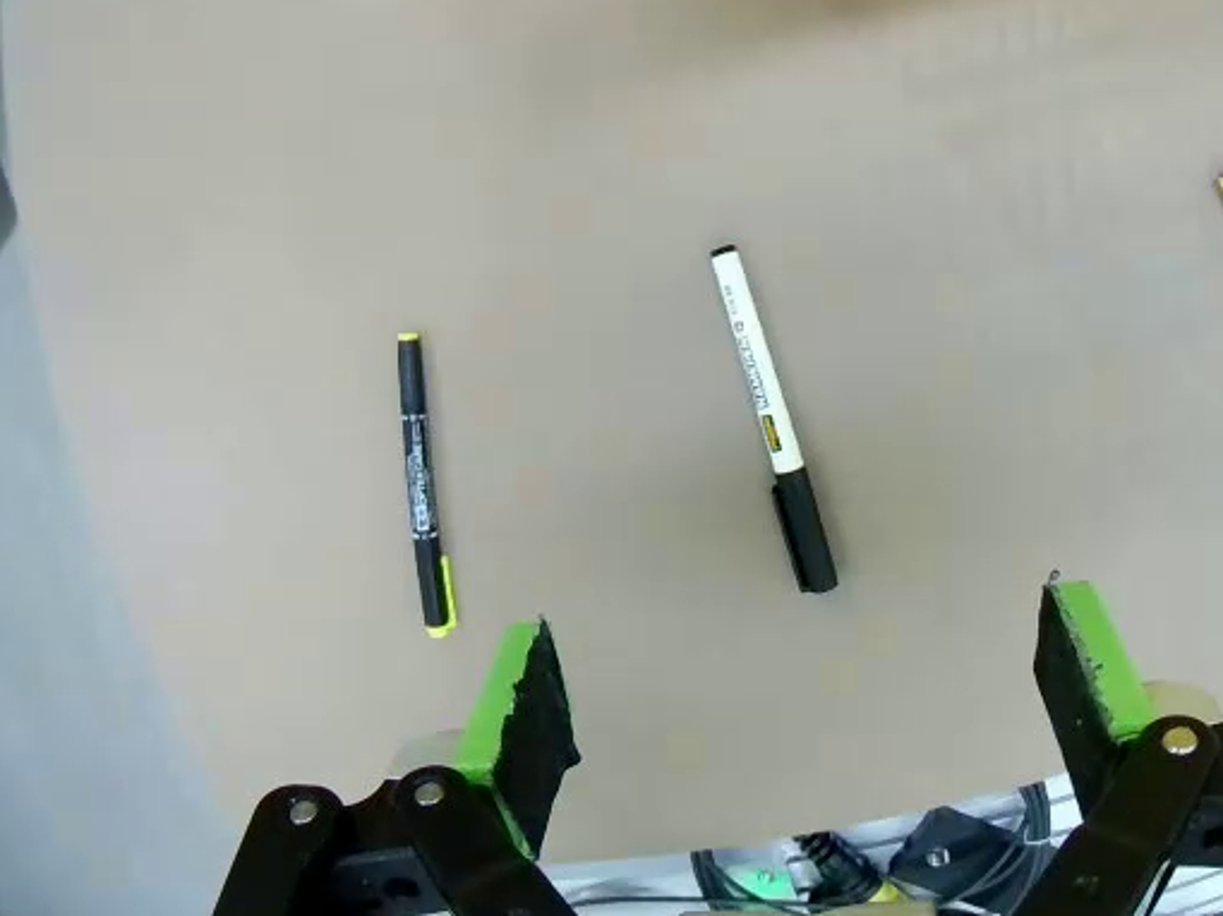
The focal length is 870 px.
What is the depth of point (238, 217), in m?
0.35
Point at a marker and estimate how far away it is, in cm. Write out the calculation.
Location: (794, 487)
Edge pixels: (723, 247), (820, 590)
Apparent size = √((820 - 723)² + (590 - 247)²) = 356 px
Real size ≈ 13.8 cm
Distance from the camera = focal length · real size / apparent size = 870 · 13.8 / 356 = 33.7 cm
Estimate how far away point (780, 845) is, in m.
0.50
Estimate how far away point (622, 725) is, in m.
0.36
